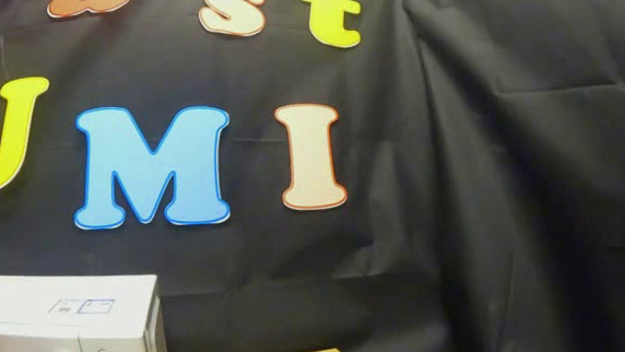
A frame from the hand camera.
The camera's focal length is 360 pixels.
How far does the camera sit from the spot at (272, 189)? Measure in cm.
83.6
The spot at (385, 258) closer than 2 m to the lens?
Yes.
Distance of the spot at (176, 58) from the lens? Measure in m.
0.785
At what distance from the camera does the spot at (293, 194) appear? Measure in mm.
855
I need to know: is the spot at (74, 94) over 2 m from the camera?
No.
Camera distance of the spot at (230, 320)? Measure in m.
0.730
